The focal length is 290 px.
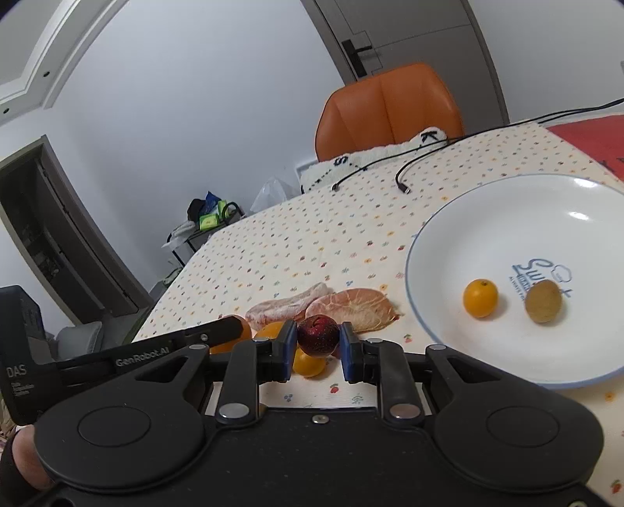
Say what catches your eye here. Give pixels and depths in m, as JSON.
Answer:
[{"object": "small dark red fruit", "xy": [318, 335], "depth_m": 0.129}, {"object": "white plate", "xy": [507, 218], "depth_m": 0.217}]

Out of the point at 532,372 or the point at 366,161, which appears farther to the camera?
the point at 366,161

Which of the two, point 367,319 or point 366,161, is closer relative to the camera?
point 367,319

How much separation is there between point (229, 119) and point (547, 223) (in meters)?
1.833

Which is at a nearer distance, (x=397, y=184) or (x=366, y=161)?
(x=397, y=184)

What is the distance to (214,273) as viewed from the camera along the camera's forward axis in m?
0.448

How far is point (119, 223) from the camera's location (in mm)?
2235

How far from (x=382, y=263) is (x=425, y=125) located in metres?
0.623

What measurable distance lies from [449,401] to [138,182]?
2.505m

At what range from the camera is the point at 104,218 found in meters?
2.191

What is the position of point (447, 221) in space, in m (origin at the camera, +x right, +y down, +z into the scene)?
(0.107, -0.030, 0.228)

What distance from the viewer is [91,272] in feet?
7.770

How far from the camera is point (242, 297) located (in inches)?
13.66

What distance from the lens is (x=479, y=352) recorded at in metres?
0.140

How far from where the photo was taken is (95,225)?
6.986ft

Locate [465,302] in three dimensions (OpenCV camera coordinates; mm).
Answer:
(94, 29, 171)

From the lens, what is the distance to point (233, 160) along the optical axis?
5.870 feet

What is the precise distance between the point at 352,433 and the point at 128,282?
300.3 cm
